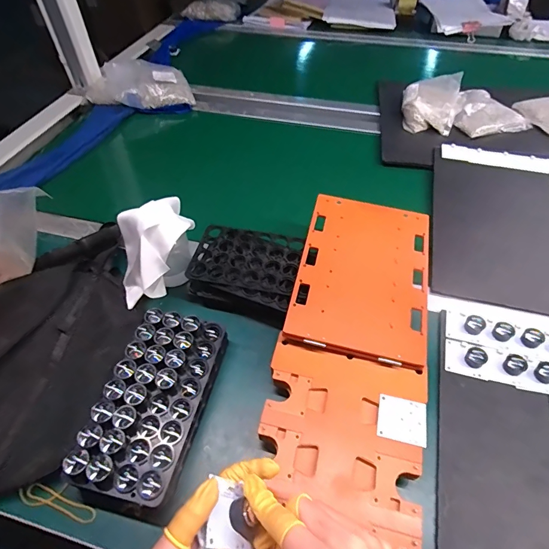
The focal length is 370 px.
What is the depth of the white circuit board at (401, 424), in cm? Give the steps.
Opposite edges: (380, 394), (425, 448)
Physical size: about 7.2 cm
Size in the image = sqrt((425 - 380)^2 + (448 - 394)^2) = 70 px
Distance from the camera = focal length * physical size / size in the image = 370 * 7.2 / 70 = 38.1 cm
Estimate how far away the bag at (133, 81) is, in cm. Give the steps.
Opposite edges: (85, 91), (192, 91)
Physical size: about 25.8 cm
Size in the image = 192 - 85 = 107 px
Distance from the camera = focal length * physical size / size in the image = 370 * 25.8 / 107 = 89.2 cm
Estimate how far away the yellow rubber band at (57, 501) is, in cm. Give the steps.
Opposite edges: (18, 490), (96, 516)
Physical size: about 8.0 cm
Size in the image = sqrt((96 - 18)^2 + (516 - 490)^2) = 82 px
Distance from the camera = focal length * physical size / size in the image = 370 * 8.0 / 82 = 36.1 cm
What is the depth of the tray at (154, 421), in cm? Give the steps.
Opposite edges: (201, 320), (105, 495)
Physical size: about 21.6 cm
Size in the image = sqrt((201 - 105)^2 + (495 - 320)^2) = 200 px
Distance from the camera = focal length * physical size / size in the image = 370 * 21.6 / 200 = 40.0 cm
